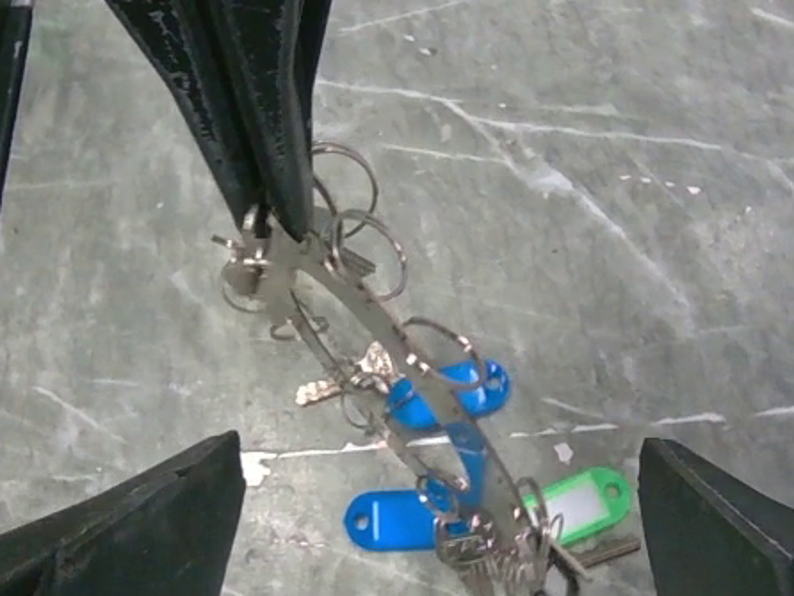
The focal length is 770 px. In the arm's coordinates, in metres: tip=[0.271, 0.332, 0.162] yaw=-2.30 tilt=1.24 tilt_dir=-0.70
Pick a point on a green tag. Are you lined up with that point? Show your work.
Green tag: pixel (586, 502)
Spot straight below the gripper: (492, 555)
Gap right in the image ≈ 0.035 m
Gap up in the image ≈ 0.019 m
Image right, in the arm's axes = (cos(yaw), sin(yaw)) = (cos(-2.30), sin(-2.30)) = (-0.666, -0.746)
Image up, in the arm's axes = (-sin(yaw), cos(yaw)) = (0.746, -0.666)
Move = gap right × image right + gap up × image up = 0.035 × (-0.666, -0.746) + 0.019 × (0.746, -0.666) = (-0.009, -0.039) m
New position = tip + move = (0.271, 0.332) + (-0.009, -0.039) = (0.262, 0.293) m
Length of the move = √((-0.009)² + (-0.039)²) = 0.040 m
Lined up (within 0.02 m)? 0.040 ≥ 0.02, so no
